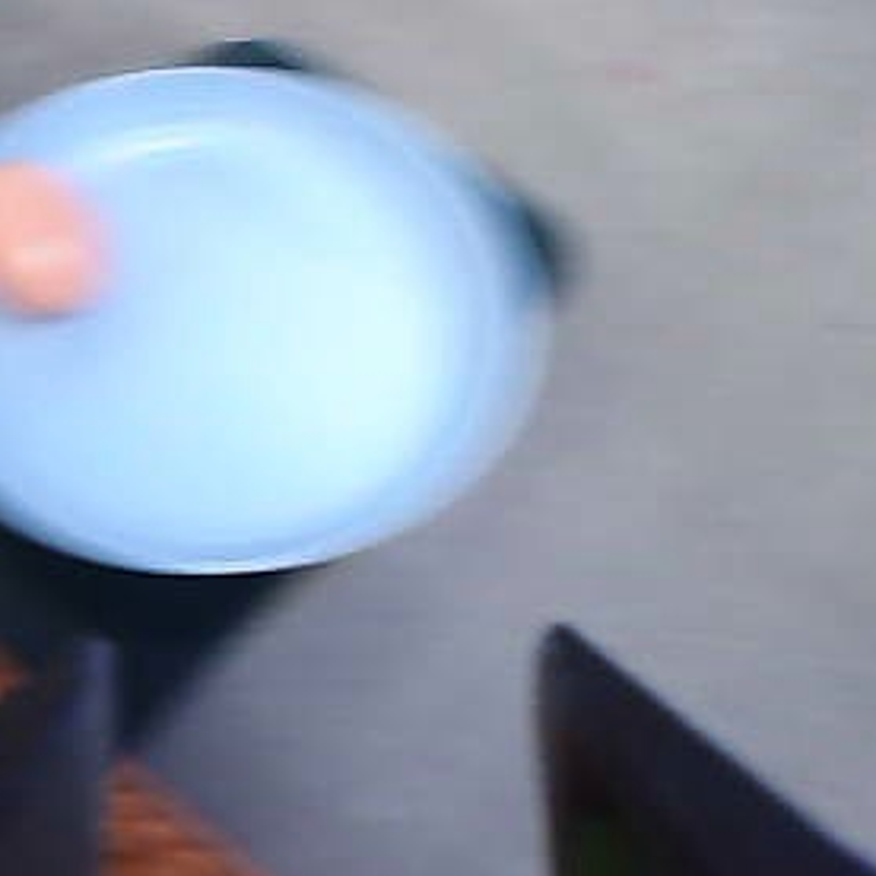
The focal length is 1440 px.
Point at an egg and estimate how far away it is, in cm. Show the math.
Position in the image: (23, 230)
Edges: (25, 163), (25, 312)
Apparent size = 312 − 163 = 149 px
Physical size ≈ 4.8 cm
Distance from the camera = focal length × physical size ÷ apparent size = 1440 × 4.8 ÷ 149 = 46.4 cm
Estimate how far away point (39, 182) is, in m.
0.47
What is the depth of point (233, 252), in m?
0.51
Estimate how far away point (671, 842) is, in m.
0.09
